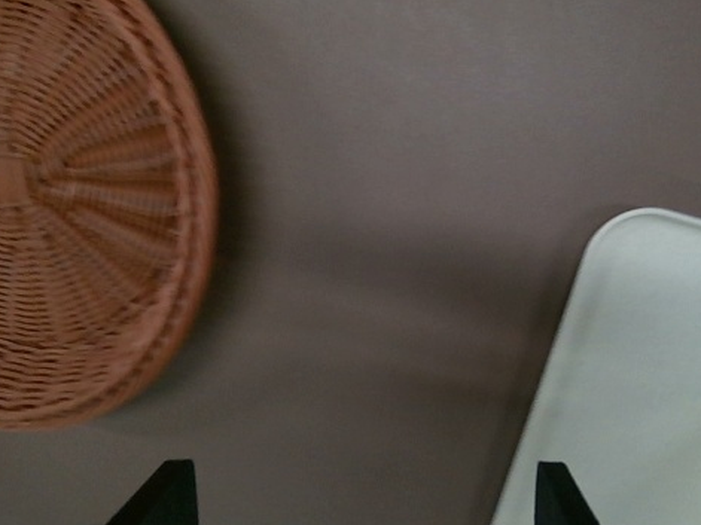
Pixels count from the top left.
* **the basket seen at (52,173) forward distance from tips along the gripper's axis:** 19.9 centimeters
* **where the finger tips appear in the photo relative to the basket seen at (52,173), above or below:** below
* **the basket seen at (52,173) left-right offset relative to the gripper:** left: 20.3 centimeters
